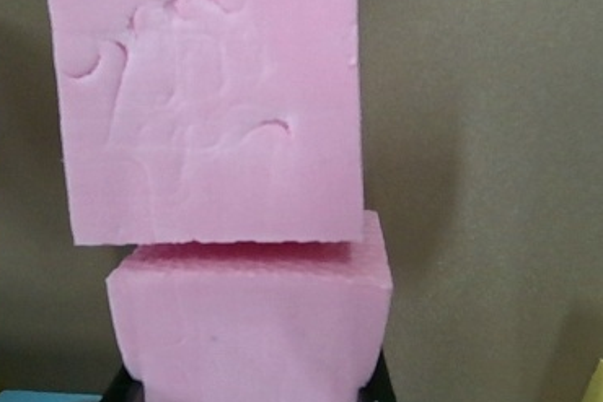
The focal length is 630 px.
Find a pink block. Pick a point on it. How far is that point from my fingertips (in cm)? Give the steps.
Where the fingertips would meet: pixel (257, 396), depth ≈ 16.4 cm
Pink block: pixel (206, 36), depth ≈ 11.5 cm
Forward = object depth − fingertip depth = 11.5 − 16.4 = -4.9 cm
Right of the fingertips ≈ -0.6 cm
Down from the fingertips ≈ -8.4 cm
Distance = √(forward² + right² + down²) = √((-4.9)² + (-0.6)² + (-8.4)²) = 9.7 cm
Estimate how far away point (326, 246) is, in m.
0.140
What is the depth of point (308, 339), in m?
0.131
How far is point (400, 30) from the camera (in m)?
0.174
